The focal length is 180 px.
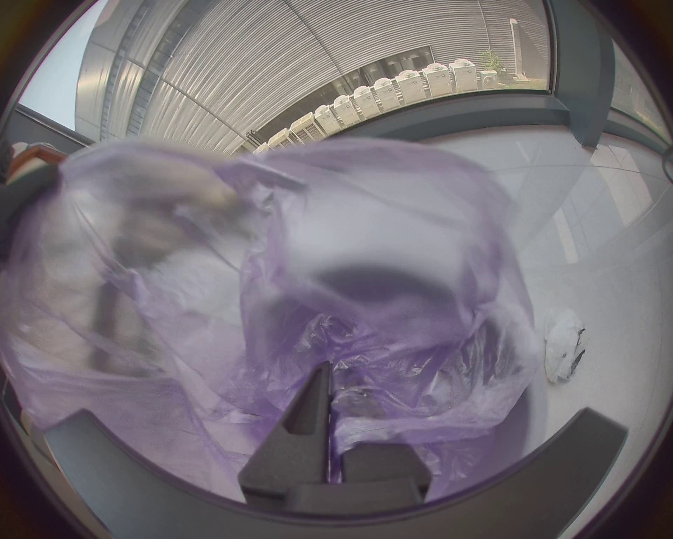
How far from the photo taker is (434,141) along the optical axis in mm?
341

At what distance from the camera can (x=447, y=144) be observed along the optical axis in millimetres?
323

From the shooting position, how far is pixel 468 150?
0.294 metres

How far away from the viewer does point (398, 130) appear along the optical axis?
347 mm

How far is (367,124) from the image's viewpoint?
39.9 centimetres

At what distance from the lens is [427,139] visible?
348 millimetres

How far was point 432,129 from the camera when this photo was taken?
1.060ft

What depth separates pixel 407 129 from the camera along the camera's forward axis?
1.112ft
